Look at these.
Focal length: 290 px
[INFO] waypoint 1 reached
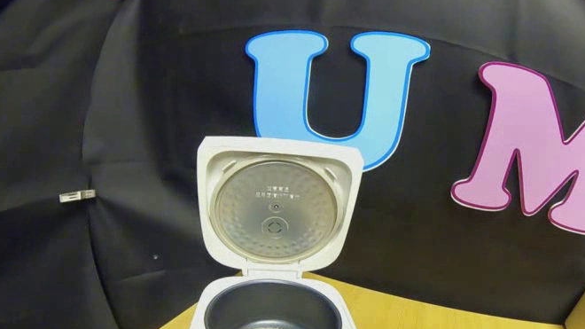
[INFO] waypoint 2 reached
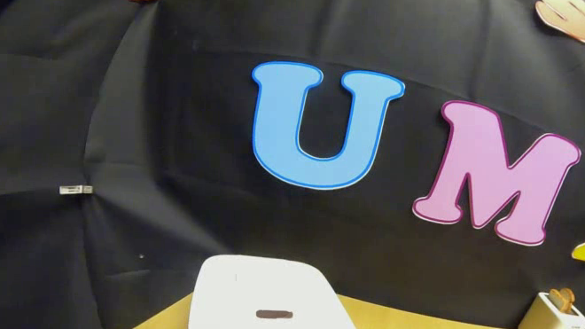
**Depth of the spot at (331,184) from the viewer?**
0.624m

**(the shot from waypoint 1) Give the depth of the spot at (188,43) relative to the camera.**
0.581m

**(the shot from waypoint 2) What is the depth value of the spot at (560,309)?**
0.387m

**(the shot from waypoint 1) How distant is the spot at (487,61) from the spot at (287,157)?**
0.368m

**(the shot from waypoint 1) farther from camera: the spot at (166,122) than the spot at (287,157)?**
yes

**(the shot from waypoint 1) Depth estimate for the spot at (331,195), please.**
0.424m

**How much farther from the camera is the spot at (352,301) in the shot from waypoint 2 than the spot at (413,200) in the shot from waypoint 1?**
0.194m

